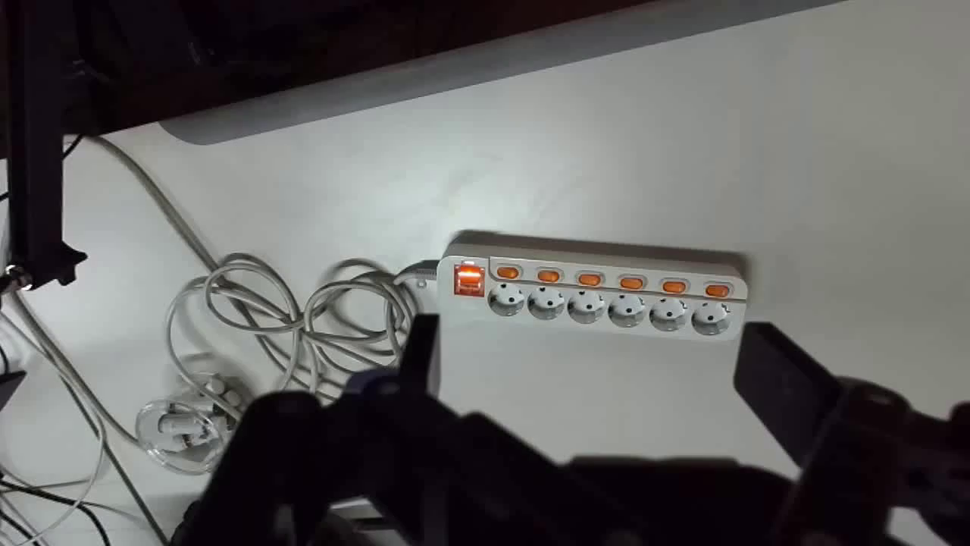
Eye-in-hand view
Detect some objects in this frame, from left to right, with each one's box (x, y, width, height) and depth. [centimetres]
clear plastic round object: [136, 400, 91, 75], 71.5 cm
coiled white cable: [164, 253, 272, 166], 68.6 cm
white power strip: [437, 234, 311, 107], 57.8 cm
clear plastic round object: [487, 283, 39, 33], 60.3 cm
clear plastic round object: [527, 286, 38, 34], 59.9 cm
clear plastic round object: [608, 294, 38, 34], 58.6 cm
clear plastic round object: [649, 297, 39, 34], 58.2 cm
clear plastic round object: [692, 302, 39, 34], 57.7 cm

